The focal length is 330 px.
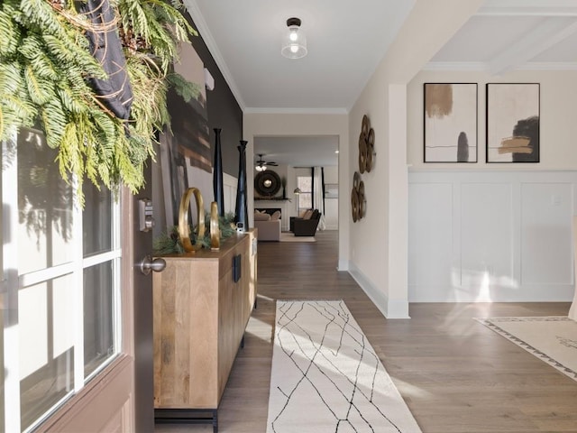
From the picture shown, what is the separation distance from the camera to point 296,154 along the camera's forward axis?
10234 millimetres

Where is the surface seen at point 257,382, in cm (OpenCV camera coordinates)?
(-19, 100, 199)

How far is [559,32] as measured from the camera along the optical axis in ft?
9.21

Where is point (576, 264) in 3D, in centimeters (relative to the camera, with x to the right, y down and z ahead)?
(189, 32, 215)

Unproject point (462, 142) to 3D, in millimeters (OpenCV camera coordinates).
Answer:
(1915, -811, 3621)

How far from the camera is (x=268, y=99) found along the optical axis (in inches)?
189

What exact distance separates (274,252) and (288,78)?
14.4ft

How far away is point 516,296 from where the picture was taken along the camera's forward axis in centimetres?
369

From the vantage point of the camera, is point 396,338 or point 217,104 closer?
point 396,338

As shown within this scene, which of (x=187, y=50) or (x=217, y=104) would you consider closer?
(x=187, y=50)

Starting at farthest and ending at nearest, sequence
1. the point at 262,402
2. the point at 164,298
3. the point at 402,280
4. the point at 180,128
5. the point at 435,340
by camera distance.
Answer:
1. the point at 402,280
2. the point at 435,340
3. the point at 180,128
4. the point at 262,402
5. the point at 164,298

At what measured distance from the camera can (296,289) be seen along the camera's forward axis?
421 centimetres

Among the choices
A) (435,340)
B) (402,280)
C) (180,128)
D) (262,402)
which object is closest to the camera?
(262,402)

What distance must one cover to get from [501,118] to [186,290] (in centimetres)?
380

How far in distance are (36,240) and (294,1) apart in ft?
8.37

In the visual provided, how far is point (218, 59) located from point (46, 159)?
315 centimetres

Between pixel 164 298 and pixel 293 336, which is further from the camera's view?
pixel 293 336

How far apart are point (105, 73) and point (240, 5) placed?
2453 millimetres

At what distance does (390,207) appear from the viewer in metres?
3.17

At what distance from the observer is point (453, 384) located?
1.95 metres

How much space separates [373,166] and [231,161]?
175cm

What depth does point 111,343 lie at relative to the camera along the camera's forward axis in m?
0.83

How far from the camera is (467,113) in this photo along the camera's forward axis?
142 inches
